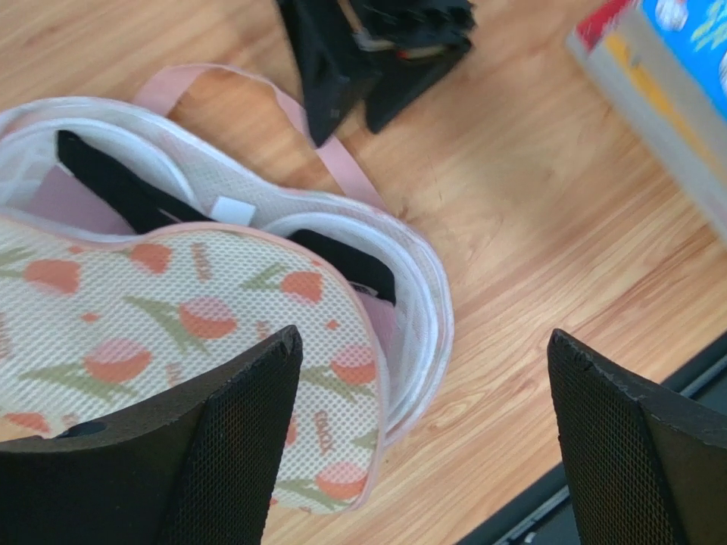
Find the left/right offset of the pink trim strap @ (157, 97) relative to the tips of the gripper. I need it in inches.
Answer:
left: 7.2
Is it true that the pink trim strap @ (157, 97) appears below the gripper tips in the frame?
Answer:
no
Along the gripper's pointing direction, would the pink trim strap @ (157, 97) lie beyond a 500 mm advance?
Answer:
no
